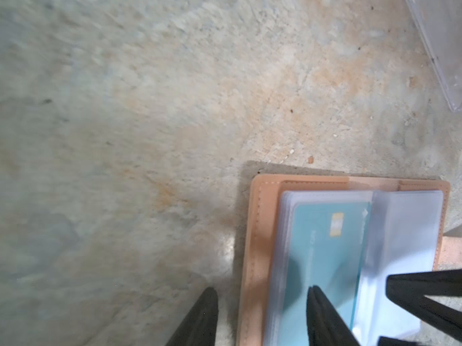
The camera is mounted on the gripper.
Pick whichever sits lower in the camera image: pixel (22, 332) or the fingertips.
Pixel (22, 332).
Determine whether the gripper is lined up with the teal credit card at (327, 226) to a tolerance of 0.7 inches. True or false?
False.
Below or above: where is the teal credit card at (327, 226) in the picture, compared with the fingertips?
Above.
